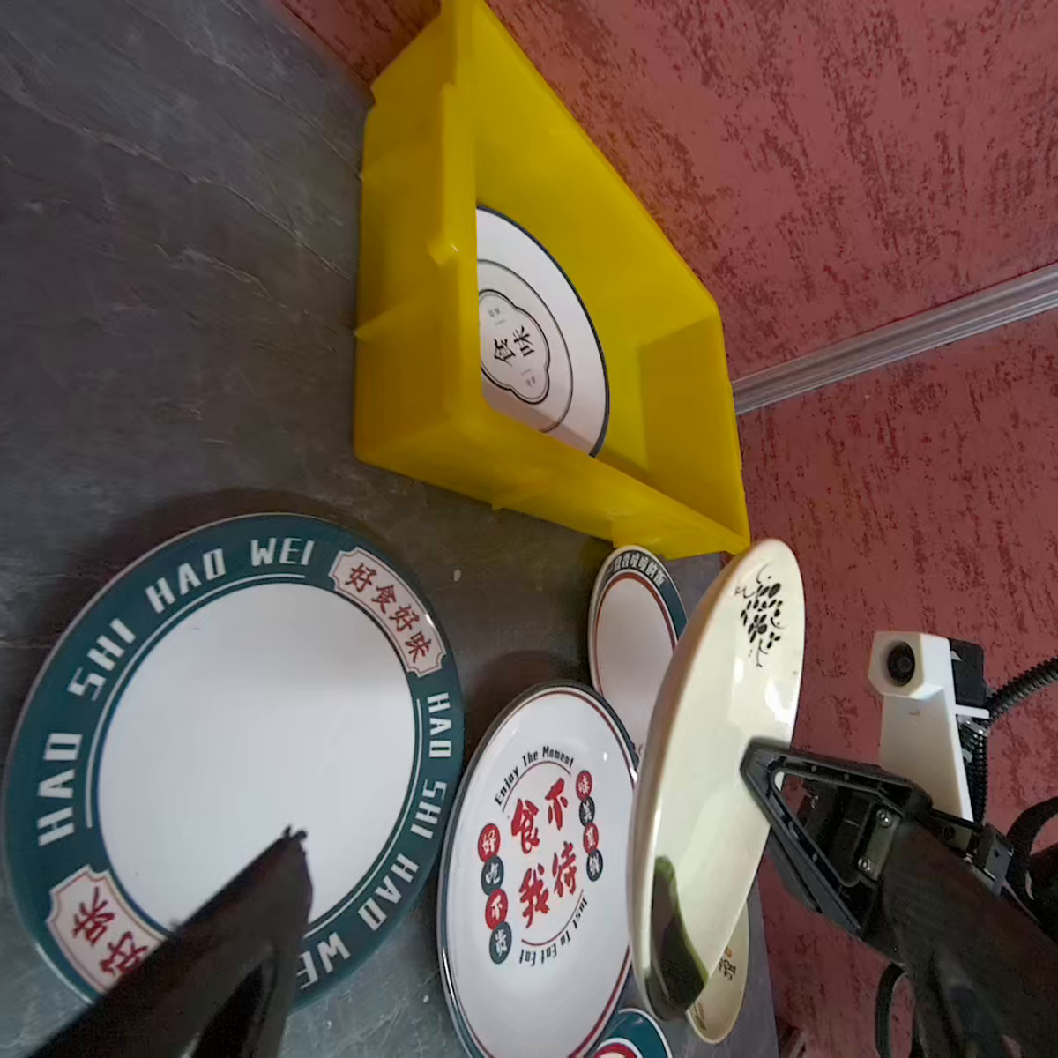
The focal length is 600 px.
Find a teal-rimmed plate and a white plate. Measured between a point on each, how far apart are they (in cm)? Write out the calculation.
Teal-rimmed plate: pixel (237, 733), depth: about 23.8 cm
White plate: pixel (537, 870), depth: about 36.7 cm
Difference in the image plane: about 16.2 cm
Depth difference = 36.7 - 23.8 = 12.9 cm
Total distance = sqrt(difference in the image plane^2 + depth difference^2) = sqrt(16.2^2 + 12.9^2) = 20.7 cm
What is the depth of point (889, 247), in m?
0.604
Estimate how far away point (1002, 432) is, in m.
0.683
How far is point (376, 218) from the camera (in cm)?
33.6
